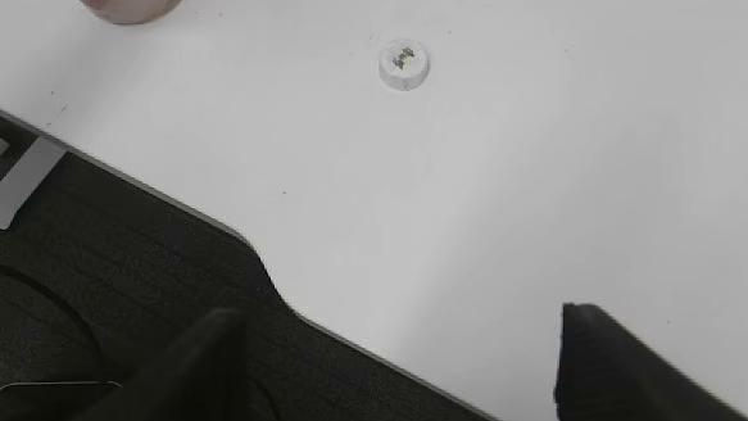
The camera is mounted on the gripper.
tcp to the white cap seen at (403, 59) along the approach axis, how far
(Unit: millimeters)
288 mm forward.
